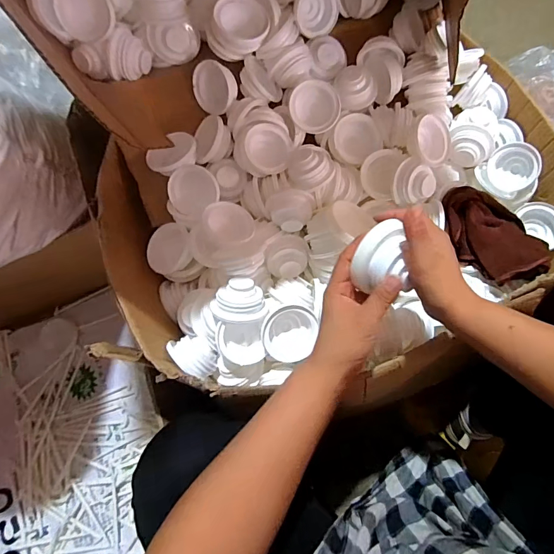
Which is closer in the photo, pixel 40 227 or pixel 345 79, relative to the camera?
pixel 345 79

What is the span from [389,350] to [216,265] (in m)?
0.262

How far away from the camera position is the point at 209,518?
1.061 ft

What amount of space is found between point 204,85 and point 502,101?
0.470 m

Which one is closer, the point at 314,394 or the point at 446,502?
the point at 314,394

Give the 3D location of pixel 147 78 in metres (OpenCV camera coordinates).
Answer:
(-0.192, -0.305, 0.585)

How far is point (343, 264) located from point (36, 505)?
0.754 m

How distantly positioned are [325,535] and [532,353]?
0.960 feet

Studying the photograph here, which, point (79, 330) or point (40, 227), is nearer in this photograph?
point (40, 227)

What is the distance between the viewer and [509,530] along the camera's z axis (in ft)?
1.329

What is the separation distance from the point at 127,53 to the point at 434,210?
486mm

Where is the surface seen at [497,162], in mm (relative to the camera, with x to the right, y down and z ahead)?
(359, -187, 559)

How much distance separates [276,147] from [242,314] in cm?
26.0

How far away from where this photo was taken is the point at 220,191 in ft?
1.875

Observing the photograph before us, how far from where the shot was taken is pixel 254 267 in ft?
1.734

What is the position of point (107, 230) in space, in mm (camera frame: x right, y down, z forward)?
(-220, -65, 536)

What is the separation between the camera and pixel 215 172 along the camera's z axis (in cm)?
57.3

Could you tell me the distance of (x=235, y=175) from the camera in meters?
0.579

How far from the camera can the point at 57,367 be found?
84.7 cm

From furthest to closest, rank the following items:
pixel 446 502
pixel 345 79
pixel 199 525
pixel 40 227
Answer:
pixel 40 227
pixel 345 79
pixel 446 502
pixel 199 525

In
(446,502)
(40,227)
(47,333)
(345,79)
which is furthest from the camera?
(47,333)

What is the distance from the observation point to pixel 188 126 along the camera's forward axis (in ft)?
1.941

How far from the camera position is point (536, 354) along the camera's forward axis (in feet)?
0.987
